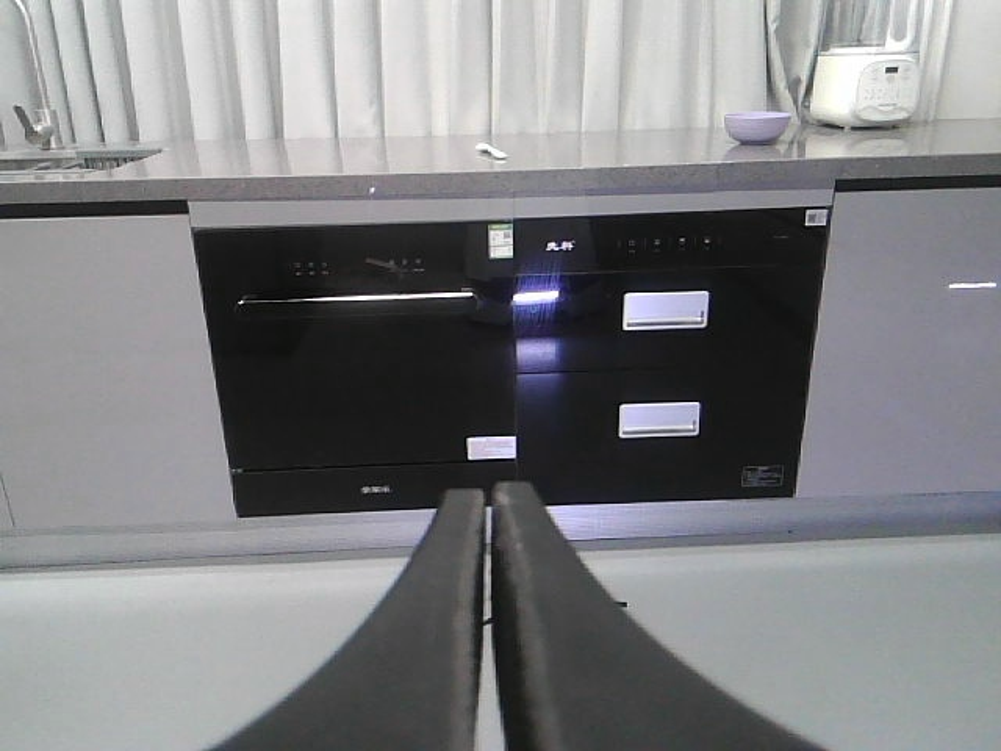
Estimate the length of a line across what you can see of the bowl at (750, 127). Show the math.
Physical size ≈ 11.2 cm
Edge pixels: (726, 127), (785, 127)
Size in the image = 785 - 726 = 59 px
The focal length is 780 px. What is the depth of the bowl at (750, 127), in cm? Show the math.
Depth = focal length · physical size / size in the image = 780 · 11.2 / 59 = 148.1 cm
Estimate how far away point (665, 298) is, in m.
1.487
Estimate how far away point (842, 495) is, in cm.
166.0
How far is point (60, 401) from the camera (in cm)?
151.1
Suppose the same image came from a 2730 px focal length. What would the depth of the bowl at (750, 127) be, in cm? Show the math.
Depth = focal length · physical size / size in the image = 2730 · 11.2 / 59 = 518.2 cm
